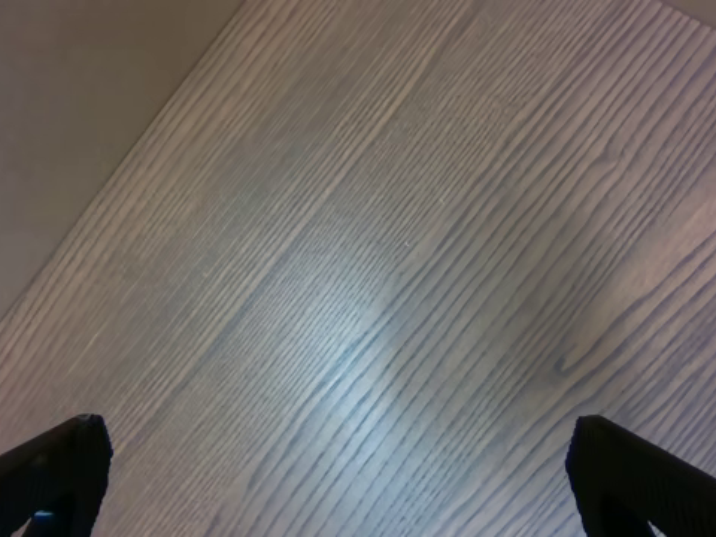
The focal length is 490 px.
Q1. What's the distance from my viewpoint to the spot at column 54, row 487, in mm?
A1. 76mm

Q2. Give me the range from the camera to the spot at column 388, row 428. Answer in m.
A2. 0.351m

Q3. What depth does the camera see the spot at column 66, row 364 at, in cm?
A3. 39.5cm

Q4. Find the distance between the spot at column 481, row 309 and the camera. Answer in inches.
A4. 13.9in

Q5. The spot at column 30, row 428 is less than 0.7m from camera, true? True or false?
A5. True

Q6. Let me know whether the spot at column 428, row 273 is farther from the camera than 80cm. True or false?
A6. False

